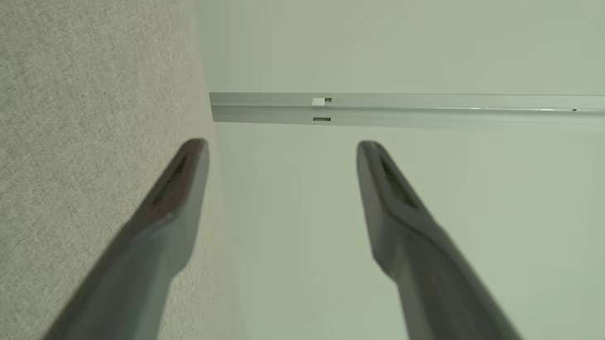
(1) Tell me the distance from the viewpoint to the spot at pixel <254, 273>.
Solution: 1.10 metres
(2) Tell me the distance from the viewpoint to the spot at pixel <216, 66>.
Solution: 0.73 metres
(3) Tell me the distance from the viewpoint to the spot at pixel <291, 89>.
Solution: 0.76 metres
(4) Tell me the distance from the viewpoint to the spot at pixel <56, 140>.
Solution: 0.18 metres
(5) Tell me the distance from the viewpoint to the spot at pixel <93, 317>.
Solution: 0.06 metres
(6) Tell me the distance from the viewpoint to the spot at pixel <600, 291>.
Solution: 1.03 metres
